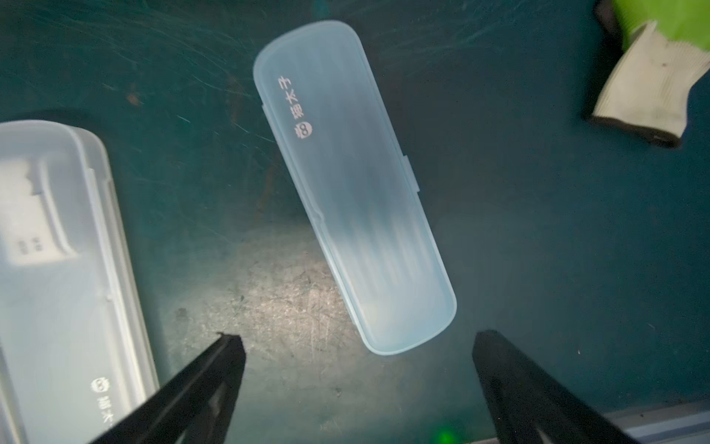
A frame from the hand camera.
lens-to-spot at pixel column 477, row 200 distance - 19.8 cm
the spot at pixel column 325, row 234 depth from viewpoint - 18.1 cm
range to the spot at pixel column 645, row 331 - 21.5 cm
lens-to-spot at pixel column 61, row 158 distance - 16.0 cm
